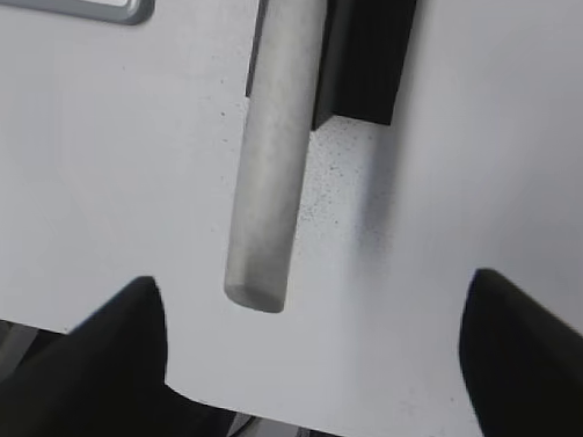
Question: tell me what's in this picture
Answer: a close-up from a gripper camera of a pale tabletop with a few objects on it, with the dark blurry gripper fingers at the bottom corners.

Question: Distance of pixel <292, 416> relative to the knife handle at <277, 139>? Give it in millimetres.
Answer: 235

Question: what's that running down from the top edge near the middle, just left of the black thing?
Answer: it's a long, slim, light grey piece with a rounded end that looks like a handle.

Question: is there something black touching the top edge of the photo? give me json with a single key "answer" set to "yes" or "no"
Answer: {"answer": "yes"}

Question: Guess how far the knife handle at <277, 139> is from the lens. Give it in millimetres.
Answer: 161

